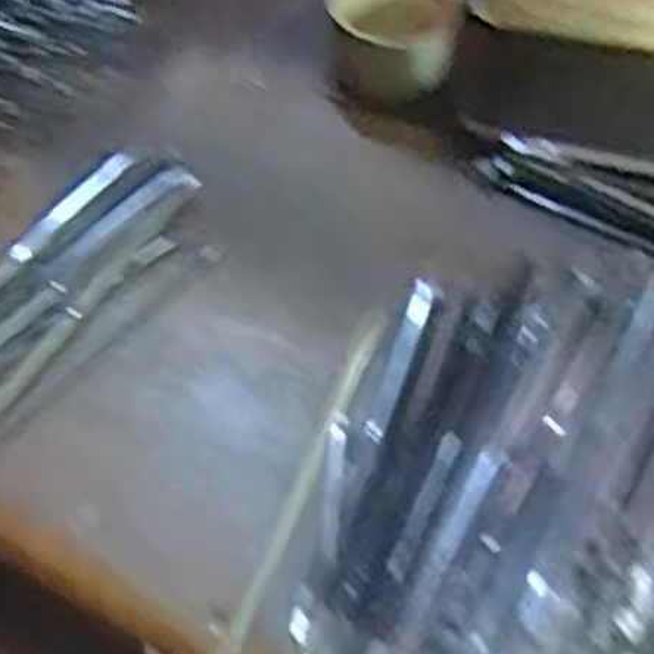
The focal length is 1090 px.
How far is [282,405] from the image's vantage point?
478 millimetres

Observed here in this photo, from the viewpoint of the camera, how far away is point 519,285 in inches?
19.69

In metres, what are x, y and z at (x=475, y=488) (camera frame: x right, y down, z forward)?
(0.054, 0.060, 0.424)

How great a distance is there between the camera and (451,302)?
19.81 inches

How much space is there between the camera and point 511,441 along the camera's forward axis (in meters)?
0.433

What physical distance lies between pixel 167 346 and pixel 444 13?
0.223 m

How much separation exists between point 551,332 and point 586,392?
1.68 inches

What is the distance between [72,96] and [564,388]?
29.4 centimetres

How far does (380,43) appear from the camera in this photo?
0.553 m

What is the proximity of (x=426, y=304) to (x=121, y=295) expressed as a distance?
14.0cm

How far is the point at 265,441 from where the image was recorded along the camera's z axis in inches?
18.44

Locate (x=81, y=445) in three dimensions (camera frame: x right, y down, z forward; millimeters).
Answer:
(-104, 51, 460)

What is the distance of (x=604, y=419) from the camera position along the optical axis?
1.376 ft

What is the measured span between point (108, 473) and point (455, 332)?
6.38 inches

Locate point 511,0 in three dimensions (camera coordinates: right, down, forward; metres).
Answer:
(0.094, -0.168, 0.568)

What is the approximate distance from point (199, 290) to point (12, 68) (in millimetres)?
157

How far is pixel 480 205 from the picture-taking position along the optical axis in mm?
548

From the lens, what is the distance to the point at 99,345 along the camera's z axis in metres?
0.489
